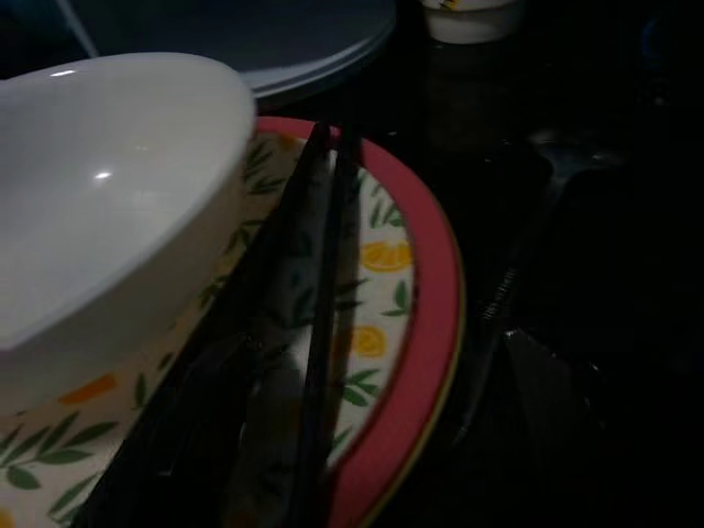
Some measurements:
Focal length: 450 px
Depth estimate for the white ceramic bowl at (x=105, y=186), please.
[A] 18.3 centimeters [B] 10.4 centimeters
A
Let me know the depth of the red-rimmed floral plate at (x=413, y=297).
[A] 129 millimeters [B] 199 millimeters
A
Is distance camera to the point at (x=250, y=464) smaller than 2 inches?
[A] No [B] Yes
A
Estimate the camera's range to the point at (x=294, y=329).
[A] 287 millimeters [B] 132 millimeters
B
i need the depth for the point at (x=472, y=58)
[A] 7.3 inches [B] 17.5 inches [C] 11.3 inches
C
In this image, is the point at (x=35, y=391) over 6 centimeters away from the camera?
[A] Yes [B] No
A
